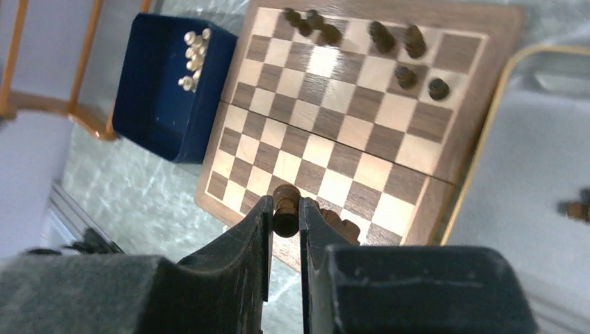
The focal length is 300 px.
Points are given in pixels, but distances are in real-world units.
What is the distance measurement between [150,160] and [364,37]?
1.312 feet

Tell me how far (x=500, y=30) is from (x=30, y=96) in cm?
73.6

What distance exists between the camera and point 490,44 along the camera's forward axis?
236 millimetres

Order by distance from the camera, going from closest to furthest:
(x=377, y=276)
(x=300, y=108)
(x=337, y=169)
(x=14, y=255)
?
1. (x=377, y=276)
2. (x=337, y=169)
3. (x=300, y=108)
4. (x=14, y=255)

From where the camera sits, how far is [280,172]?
33.7 centimetres

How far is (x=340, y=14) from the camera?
1.004 feet

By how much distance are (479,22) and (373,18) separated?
3.57 inches

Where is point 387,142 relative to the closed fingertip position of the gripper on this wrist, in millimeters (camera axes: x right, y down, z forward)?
(86, -40, 126)

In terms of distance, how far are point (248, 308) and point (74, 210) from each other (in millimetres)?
749

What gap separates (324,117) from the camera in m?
0.31

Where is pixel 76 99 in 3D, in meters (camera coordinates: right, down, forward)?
(-0.471, -0.140, 0.630)

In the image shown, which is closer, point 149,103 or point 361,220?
point 361,220

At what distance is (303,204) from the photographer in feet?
0.42

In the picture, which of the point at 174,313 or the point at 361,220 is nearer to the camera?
the point at 174,313

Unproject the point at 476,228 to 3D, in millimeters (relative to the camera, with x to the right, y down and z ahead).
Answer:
(150, 54, 255)

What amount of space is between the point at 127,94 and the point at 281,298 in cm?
38.6

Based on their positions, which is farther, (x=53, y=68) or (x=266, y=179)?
(x=53, y=68)

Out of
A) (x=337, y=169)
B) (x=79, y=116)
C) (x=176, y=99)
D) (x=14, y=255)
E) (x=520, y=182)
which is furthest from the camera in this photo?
(x=14, y=255)

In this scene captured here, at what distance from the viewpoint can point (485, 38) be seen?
0.24 metres

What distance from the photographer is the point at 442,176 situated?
0.25 meters

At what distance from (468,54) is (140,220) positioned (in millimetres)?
529

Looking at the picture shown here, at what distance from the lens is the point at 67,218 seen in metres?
0.66

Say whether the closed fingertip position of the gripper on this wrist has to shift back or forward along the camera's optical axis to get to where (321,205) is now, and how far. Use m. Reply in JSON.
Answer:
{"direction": "forward", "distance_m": 0.160}

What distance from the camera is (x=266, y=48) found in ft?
1.16

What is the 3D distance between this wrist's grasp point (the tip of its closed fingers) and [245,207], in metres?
0.22

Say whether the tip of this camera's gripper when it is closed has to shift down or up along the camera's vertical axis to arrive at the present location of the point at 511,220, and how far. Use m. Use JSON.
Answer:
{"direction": "down", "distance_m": 0.026}

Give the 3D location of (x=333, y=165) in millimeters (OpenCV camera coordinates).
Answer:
(33, 0, 303)
